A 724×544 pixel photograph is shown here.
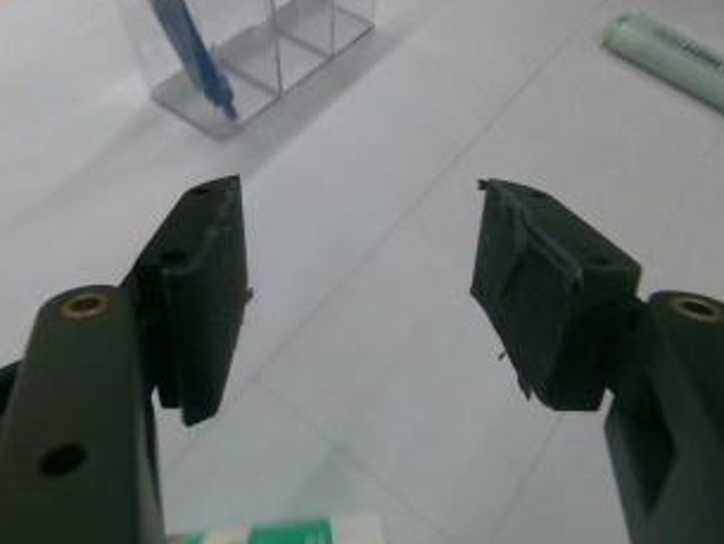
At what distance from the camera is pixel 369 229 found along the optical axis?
0.222 m

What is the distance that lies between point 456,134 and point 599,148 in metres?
0.068

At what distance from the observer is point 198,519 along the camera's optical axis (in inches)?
6.21

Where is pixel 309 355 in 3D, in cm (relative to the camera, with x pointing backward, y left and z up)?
(-19.0, 2.0, -3.1)

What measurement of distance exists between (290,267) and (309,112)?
0.306 ft

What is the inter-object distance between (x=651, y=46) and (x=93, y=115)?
29.2 cm

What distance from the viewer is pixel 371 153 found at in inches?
9.69

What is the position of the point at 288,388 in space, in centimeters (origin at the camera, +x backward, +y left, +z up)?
(-18.2, 2.6, -4.1)

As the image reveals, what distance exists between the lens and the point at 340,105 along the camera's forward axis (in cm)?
26.4

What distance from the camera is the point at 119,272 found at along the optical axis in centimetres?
20.5

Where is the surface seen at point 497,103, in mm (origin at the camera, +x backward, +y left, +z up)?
(-268, -69, 86)

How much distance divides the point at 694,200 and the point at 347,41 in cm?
19.1

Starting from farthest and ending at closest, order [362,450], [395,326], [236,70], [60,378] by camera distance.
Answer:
[236,70]
[395,326]
[362,450]
[60,378]

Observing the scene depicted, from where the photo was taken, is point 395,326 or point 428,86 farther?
point 428,86

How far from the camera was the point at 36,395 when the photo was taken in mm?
58

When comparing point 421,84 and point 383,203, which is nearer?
point 383,203

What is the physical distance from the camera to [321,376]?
0.609ft

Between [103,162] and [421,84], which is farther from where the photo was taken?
[421,84]

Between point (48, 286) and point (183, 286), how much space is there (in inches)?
6.17

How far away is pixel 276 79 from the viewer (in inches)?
9.99

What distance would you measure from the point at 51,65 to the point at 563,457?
0.316 metres

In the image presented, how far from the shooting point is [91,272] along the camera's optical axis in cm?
20.5

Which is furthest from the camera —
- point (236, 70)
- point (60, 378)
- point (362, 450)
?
point (236, 70)
